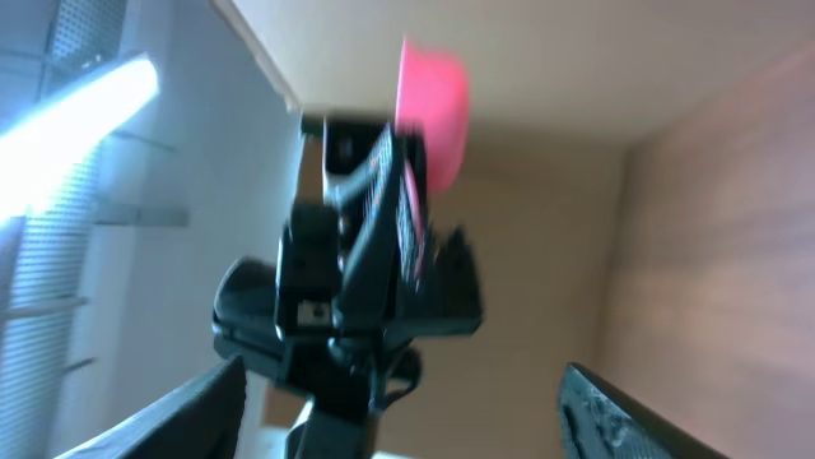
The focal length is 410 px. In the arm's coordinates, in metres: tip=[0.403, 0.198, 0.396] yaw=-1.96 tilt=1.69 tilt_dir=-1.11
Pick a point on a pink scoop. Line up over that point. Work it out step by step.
Pink scoop: pixel (434, 84)
Spot straight below the gripper: right of the picture
Gap right in the picture ≈ 0.115 m, after correcting for the viewing angle (in raw pixels, the point is left of the landing spot)
Gap up in the picture ≈ 0.046 m
Picture right, in the arm's axes = (cos(yaw), sin(yaw)) = (cos(-1.96), sin(-1.96)) = (-0.379, -0.925)
Picture up, in the arm's axes = (-sin(yaw), cos(yaw)) = (0.925, -0.379)
Move = gap right × picture right + gap up × picture up = 0.115 × (-0.379, -0.925) + 0.046 × (0.925, -0.379) = (-0.001, -0.124) m
Target = tip + move = (0.403, 0.198) + (-0.001, -0.124) = (0.402, 0.074) m
Distance to move = √((-0.001)² + (-0.124)²) = 0.124 m
Lined up to begin with (within 0.02 m)? 0.124 ≥ 0.02, so no
